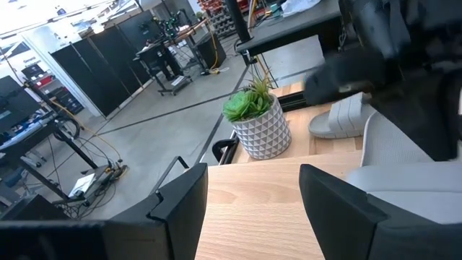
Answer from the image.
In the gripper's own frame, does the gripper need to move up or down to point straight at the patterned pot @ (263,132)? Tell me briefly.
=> Go down.
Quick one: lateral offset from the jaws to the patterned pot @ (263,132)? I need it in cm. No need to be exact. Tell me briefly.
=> 6cm to the right, more or less.
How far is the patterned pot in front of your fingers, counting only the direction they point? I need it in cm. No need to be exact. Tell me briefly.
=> Looks like 42cm.
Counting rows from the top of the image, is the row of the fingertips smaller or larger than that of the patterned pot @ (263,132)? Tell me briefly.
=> The row number is larger for the fingertips.
